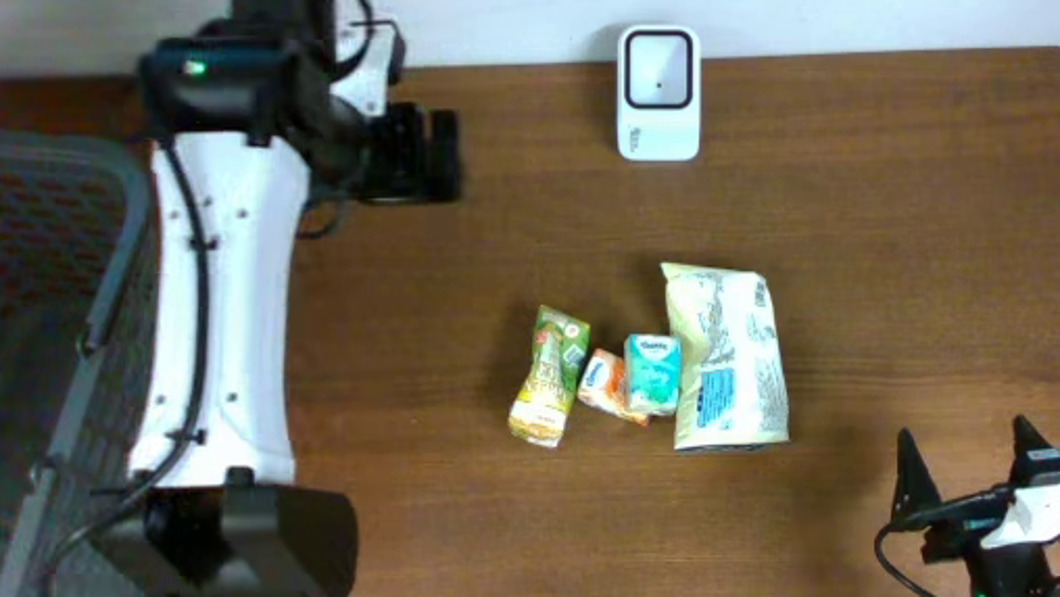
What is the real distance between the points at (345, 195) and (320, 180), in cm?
4.5
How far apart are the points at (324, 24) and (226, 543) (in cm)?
30.7
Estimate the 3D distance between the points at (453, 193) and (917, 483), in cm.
40.1
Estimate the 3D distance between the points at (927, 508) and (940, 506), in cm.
1.0
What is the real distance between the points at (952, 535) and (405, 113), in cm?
49.1
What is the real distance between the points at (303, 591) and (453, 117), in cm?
35.0
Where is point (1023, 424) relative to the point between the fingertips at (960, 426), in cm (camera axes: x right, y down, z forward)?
4.8, -0.2, -0.8
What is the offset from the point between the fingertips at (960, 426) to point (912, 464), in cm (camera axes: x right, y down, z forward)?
-5.0, 2.5, -4.3
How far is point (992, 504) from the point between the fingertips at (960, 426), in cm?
8.6
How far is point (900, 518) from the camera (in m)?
0.73
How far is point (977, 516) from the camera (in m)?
0.70
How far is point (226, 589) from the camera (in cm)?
49.4
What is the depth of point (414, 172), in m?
0.66
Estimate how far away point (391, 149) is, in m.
0.66
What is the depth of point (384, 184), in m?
0.66
